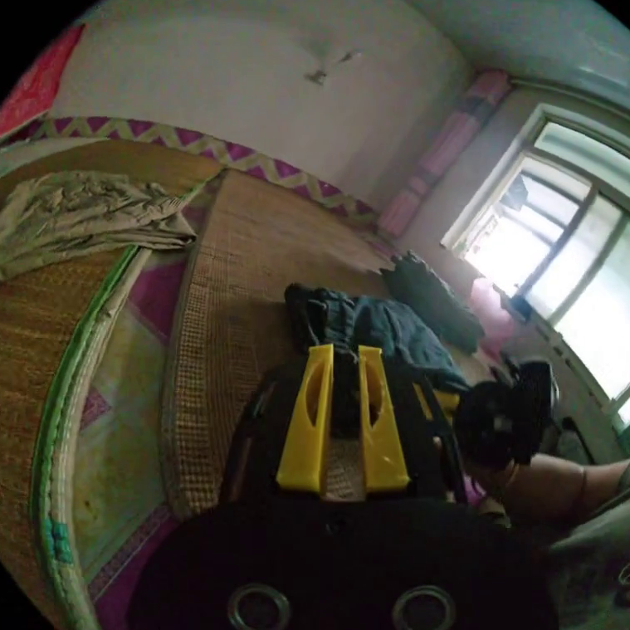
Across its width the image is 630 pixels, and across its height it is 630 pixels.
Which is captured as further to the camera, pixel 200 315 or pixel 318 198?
pixel 318 198

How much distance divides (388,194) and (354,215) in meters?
0.412

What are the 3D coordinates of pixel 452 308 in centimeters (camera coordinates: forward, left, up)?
(79.5, -51.8, 3.6)

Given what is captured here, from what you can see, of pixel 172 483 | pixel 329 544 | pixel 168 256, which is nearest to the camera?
pixel 329 544

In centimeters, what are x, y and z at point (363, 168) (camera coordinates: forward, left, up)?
(194.5, -40.2, 137.4)

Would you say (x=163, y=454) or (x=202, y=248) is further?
(x=202, y=248)

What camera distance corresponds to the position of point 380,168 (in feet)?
6.430

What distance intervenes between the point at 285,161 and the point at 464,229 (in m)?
1.615

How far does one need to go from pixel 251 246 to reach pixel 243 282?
21.1cm

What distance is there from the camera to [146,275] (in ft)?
1.264

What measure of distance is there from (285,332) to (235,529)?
0.387 m

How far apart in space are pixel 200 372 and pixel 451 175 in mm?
2341

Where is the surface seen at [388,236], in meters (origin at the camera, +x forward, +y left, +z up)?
(2.093, -0.671, 0.748)

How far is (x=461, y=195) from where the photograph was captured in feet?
5.318

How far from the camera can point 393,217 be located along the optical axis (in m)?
2.027

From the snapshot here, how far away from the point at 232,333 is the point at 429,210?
6.922ft

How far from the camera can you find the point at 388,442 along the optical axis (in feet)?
0.215

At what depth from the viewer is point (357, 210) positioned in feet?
7.198

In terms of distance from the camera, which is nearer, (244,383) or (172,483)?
(172,483)

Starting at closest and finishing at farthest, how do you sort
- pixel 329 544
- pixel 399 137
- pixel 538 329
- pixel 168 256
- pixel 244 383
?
pixel 329 544 → pixel 244 383 → pixel 168 256 → pixel 538 329 → pixel 399 137

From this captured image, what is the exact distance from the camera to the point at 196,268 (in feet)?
1.498

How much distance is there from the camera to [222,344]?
33.6 cm

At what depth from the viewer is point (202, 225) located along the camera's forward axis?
0.632 meters
